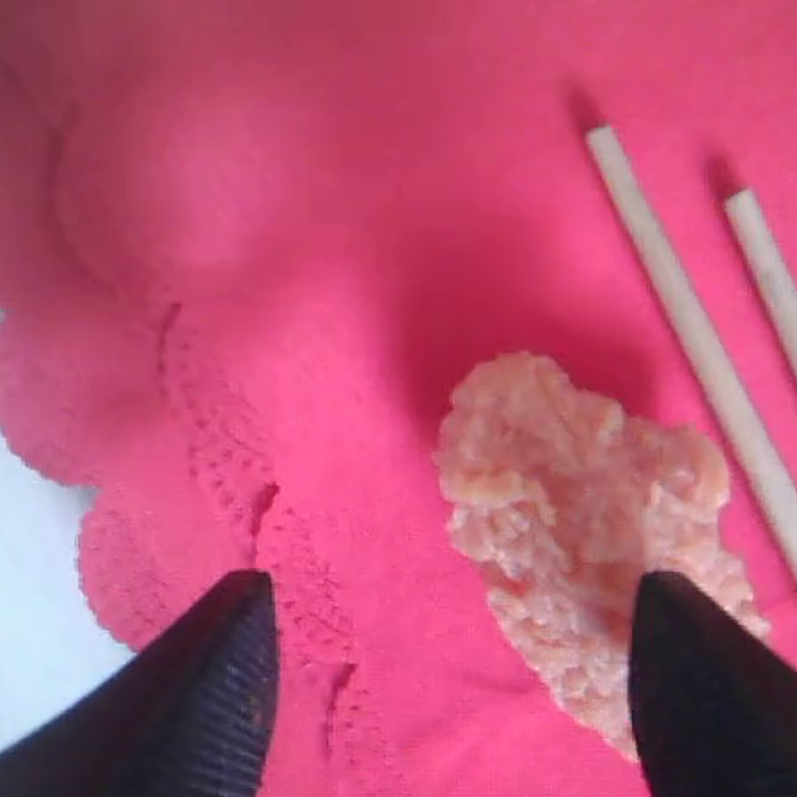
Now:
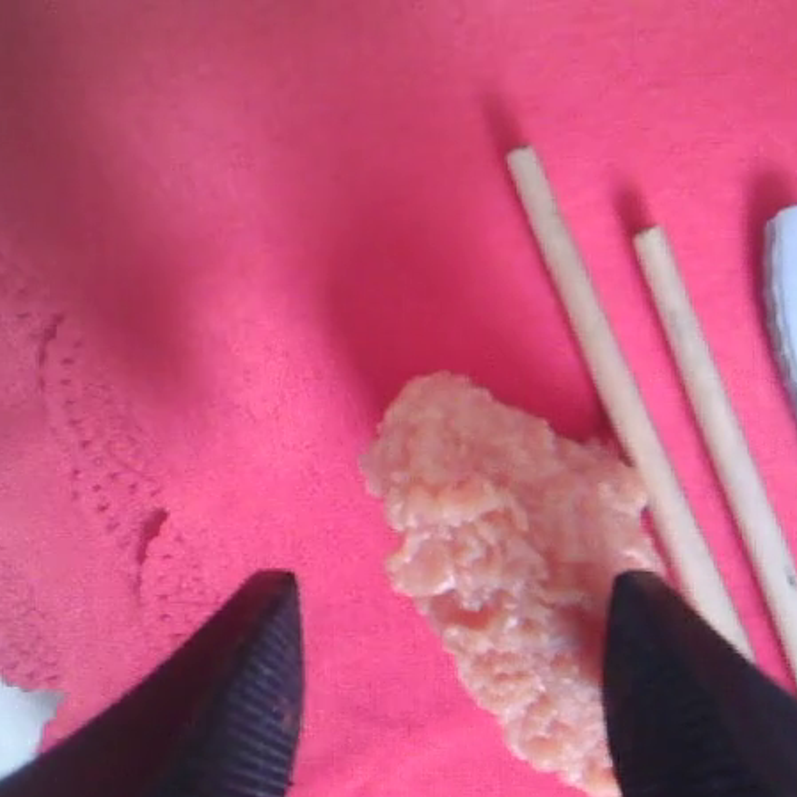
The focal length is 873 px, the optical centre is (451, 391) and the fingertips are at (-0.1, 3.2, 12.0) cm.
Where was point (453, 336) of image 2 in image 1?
[530, 315]
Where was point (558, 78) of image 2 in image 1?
[637, 55]
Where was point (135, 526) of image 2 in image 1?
[249, 500]
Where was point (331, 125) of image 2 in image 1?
[413, 117]
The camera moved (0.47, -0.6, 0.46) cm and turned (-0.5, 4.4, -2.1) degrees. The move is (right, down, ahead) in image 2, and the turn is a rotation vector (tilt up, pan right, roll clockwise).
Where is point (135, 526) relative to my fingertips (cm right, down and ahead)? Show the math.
Same point in image 1: (249, 500)
Lens distortion: small
Corrected for the turn = (249, 500) rotated by (0.5, -4.4, 2.1) degrees = (173, 486)
Parallax in y = 486 − 526 = -40 px
Pixels from centre = 486 − 391 = 95 px
Depth = (focal length × move down − pixels from centre × move ahead) / parallax = (873 × (-0.6) − 95 × 0.46) / (-40) = (-523.8 − 43.7) / (-40) = -567.5 / (-40) = 14.2 cm
Right of the camera = (x − centre x) × depth / focal length = (135 − 451) × 14.2 / 873 = -5.1 cm
Down from the camera = (y − centre y) × depth / focal length = (526 − 391) × 14.2 / 873 = 2.2 cm
From the fingertips = (right, down, depth) − fingertips = (-5.1, 2.2, 14.2) − (-0.1, 3.2, 12.0) = (-5.0, -1.0, 2.2) cm
Between the fingers? no
